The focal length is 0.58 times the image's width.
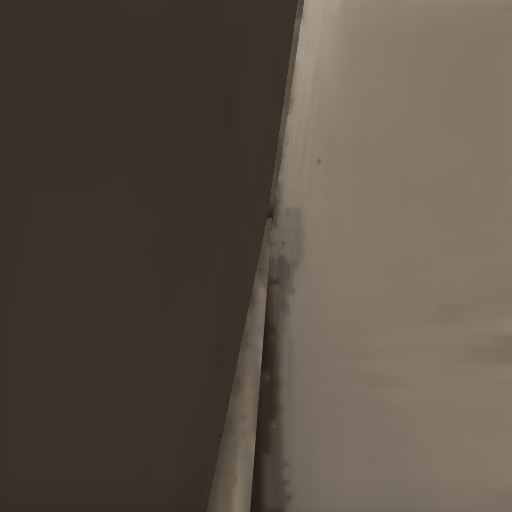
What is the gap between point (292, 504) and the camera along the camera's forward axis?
0.297 m

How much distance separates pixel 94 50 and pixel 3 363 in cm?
8.9

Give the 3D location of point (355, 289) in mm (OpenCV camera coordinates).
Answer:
(65, 22, 197)

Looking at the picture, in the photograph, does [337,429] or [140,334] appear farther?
[337,429]

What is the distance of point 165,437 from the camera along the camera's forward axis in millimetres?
245

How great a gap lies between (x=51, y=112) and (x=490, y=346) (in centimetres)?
12.8

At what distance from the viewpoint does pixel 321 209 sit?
14.77 inches

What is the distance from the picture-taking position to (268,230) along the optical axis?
17.445 ft

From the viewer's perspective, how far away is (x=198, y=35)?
183mm

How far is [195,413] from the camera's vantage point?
1.266 ft

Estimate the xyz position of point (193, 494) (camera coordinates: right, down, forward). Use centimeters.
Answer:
(-10.0, 38.3, 48.7)

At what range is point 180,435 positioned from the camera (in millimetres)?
307

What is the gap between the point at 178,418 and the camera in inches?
11.24

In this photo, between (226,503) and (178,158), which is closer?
(178,158)

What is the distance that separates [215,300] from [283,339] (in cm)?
24.3

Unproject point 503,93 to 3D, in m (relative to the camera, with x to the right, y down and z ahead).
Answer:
(0.072, -0.047, 0.088)

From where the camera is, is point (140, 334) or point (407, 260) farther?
point (140, 334)

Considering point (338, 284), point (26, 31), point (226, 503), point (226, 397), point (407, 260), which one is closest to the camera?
point (26, 31)

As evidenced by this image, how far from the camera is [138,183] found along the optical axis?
5.16 inches

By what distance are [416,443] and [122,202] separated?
0.457 feet

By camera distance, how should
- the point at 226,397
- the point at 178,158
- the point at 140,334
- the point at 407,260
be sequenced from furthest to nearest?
the point at 226,397 → the point at 178,158 → the point at 140,334 → the point at 407,260

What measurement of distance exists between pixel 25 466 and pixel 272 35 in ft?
3.014

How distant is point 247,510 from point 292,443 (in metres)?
0.716
